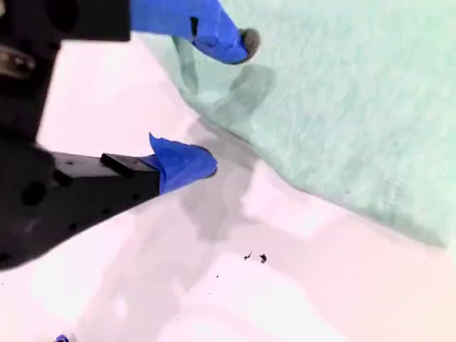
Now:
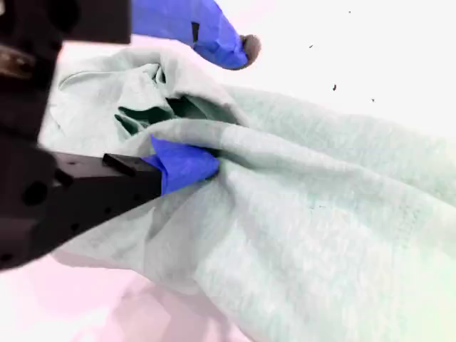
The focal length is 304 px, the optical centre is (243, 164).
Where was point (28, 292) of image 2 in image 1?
[67, 100]
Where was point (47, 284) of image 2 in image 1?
[85, 93]
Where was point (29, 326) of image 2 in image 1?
[72, 129]
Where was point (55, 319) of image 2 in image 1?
[97, 123]
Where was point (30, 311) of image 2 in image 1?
[71, 117]
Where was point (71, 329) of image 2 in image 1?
[112, 132]
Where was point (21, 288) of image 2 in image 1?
[59, 97]
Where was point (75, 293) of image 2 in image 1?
[114, 102]
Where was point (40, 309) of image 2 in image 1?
[80, 115]
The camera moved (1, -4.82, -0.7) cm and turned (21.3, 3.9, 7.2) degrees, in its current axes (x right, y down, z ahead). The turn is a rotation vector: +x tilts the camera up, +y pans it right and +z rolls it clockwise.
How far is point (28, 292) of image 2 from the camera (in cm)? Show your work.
In image 1: (67, 100)
Lens distortion: too large to triangulate
Depth ≈ 21.4 cm
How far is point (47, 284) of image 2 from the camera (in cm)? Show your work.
In image 1: (85, 93)
Lens distortion: too large to triangulate
Depth ≈ 21.0 cm
